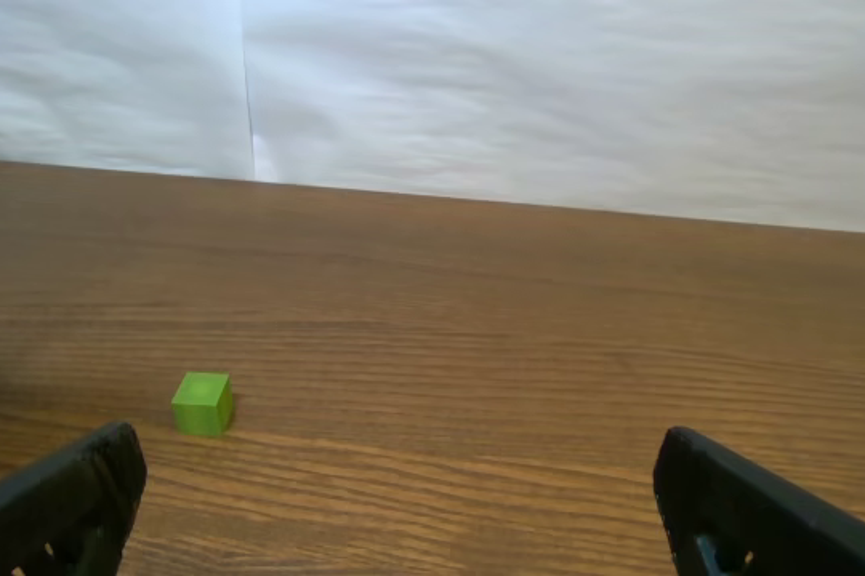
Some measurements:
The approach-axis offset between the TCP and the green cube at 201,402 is 16.3 cm.
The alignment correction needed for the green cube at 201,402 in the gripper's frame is 11.7 cm left and 12.6 cm down.
